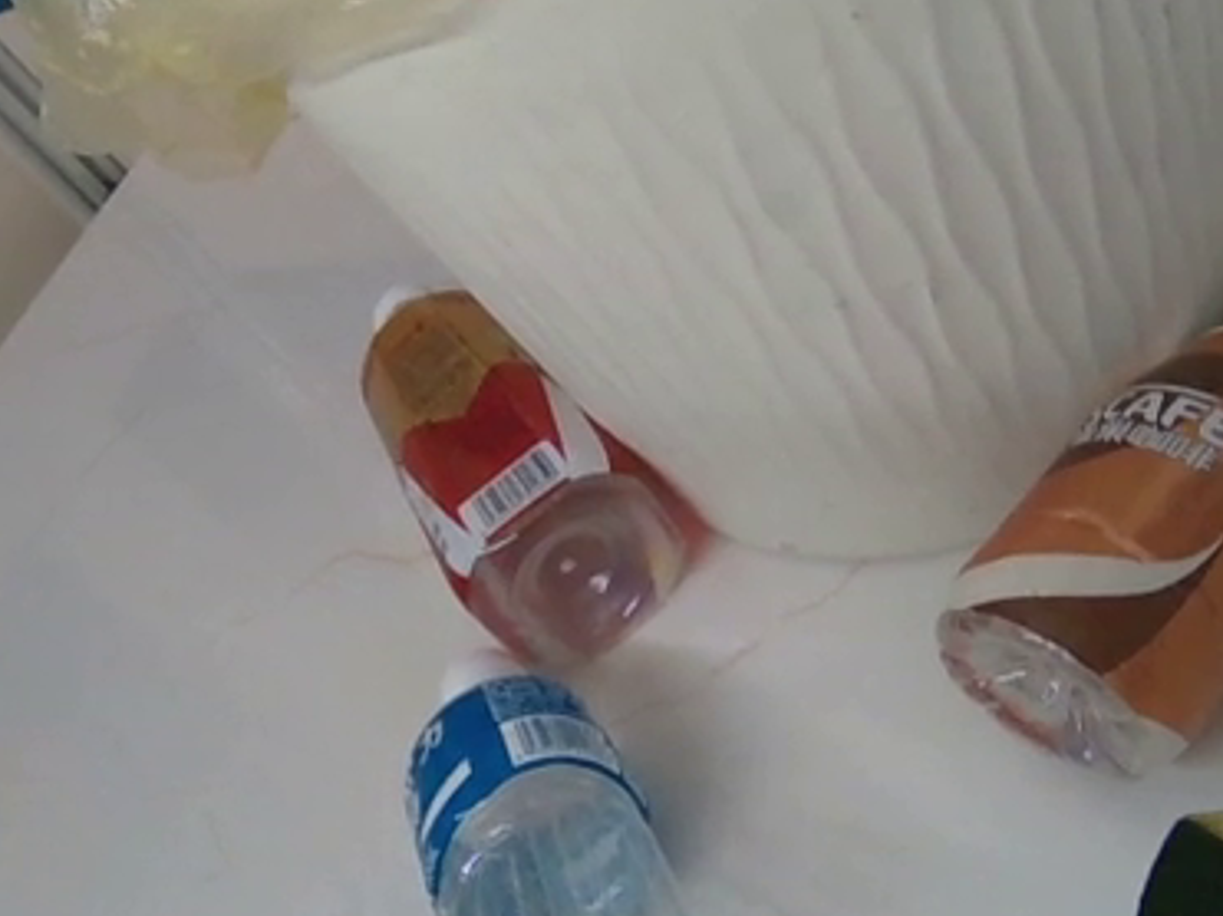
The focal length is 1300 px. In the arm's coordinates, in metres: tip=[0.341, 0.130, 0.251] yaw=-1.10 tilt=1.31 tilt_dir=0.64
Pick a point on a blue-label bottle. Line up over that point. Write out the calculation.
Blue-label bottle: pixel (548, 904)
Going straight down, the gripper lands: below the picture
Error right in the picture: about -0.096 m
Error up in the picture: about 0.090 m
Picture right, in the arm's axes = (cos(yaw), sin(yaw)) = (cos(-1.10), sin(-1.10)) = (0.454, -0.891)
Picture up, in the arm's axes = (-sin(yaw), cos(yaw)) = (0.891, 0.454)
Move = error right * picture right + error up * picture up = -0.096 * (0.454, -0.891) + 0.090 * (0.891, 0.454) = (0.037, 0.126) m
Target = tip + move = (0.341, 0.130) + (0.037, 0.126) = (0.378, 0.256) m
Distance to move = sqrt(0.037^2 + 0.126^2) = 0.131 m
Lined up to begin with (within 0.02 m)? 0.131 >= 0.02, so no
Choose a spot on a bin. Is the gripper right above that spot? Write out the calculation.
Bin: pixel (894, 172)
Going straight down, the gripper lands: below the picture
Error right in the picture: about 0.036 m
Error up in the picture: about 0.180 m
Picture right, in the arm's axes = (cos(yaw), sin(yaw)) = (cos(-1.10), sin(-1.10)) = (0.454, -0.891)
Picture up, in the arm's axes = (-sin(yaw), cos(yaw)) = (0.891, 0.454)
Move = error right * picture right + error up * picture up = 0.036 * (0.454, -0.891) + 0.180 * (0.891, 0.454) = (0.177, 0.050) m
Target = tip + move = (0.341, 0.130) + (0.177, 0.050) = (0.518, 0.180) m
Distance to move = sqrt(0.177^2 + 0.050^2) = 0.184 m
Lined up (within 0.02 m)? 0.184 >= 0.02, so no
